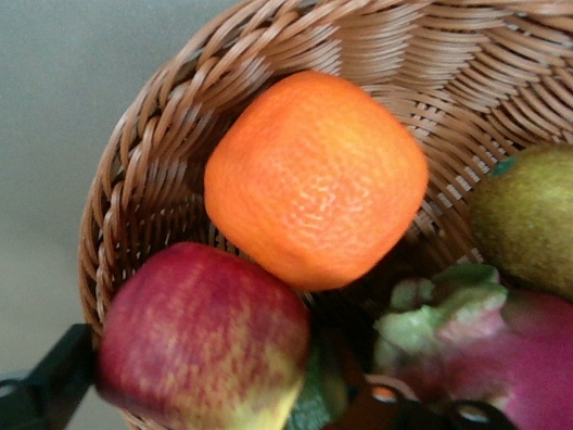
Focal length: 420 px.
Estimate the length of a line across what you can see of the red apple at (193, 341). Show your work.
Physical size ≈ 6.7 cm
Opposite edges: (113, 302), (299, 394)
Size in the image = √((299 − 113)² + (394 − 302)²) = 208 px
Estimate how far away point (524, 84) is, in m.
0.151
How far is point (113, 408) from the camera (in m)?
0.253
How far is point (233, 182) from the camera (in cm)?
13.3
